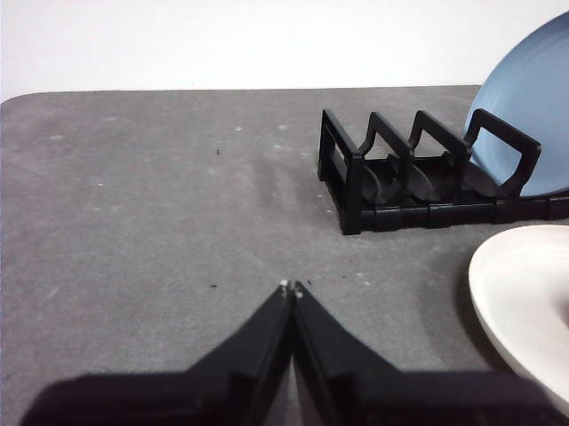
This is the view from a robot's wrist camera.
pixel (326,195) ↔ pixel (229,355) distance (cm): 35
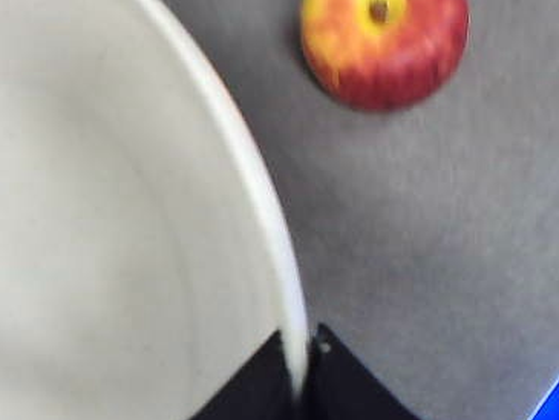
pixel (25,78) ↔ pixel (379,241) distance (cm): 19
